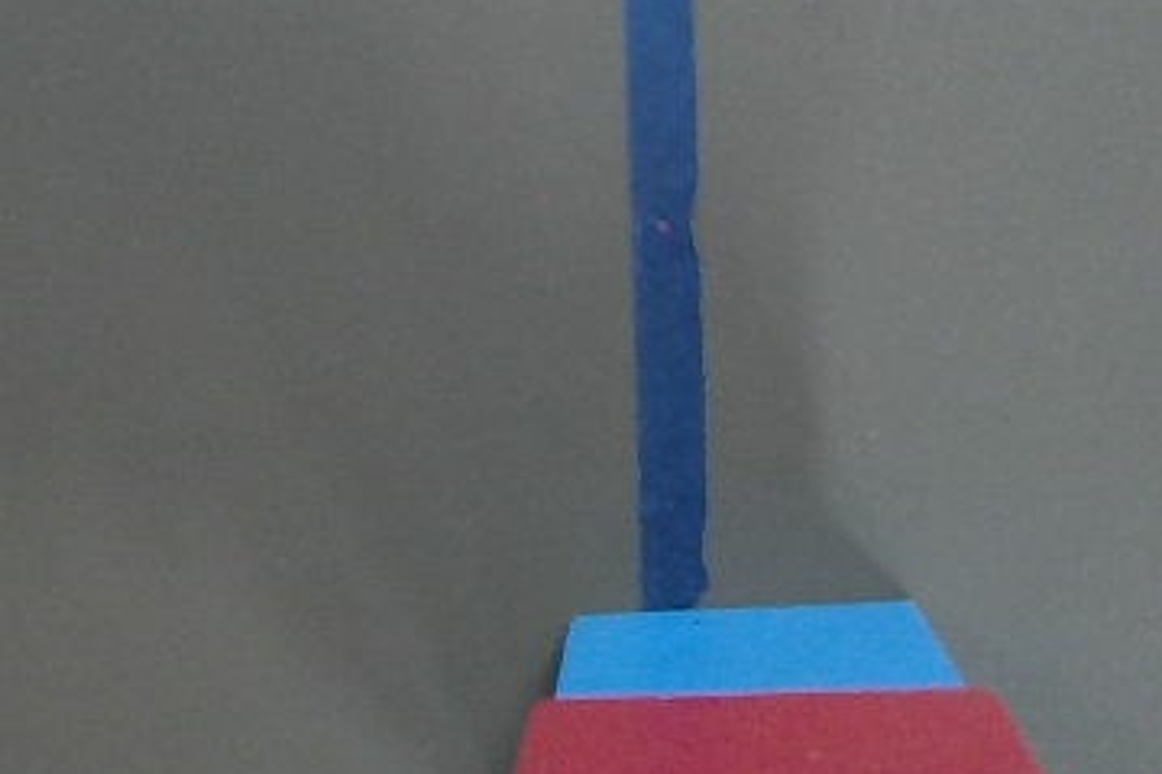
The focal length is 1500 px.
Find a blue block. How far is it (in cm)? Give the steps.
Pixel: (778, 649)
Edge pixels: (563, 655), (942, 645)
Apparent span = √((942 − 563)² + (655 − 645)²) = 379 px
Real span ≈ 5.0 cm
Distance = focal length × real span ÷ apparent span = 1500 × 5.0 ÷ 379 = 19.8 cm
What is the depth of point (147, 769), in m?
0.22
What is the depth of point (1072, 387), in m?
0.22
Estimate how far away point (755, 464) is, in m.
0.22
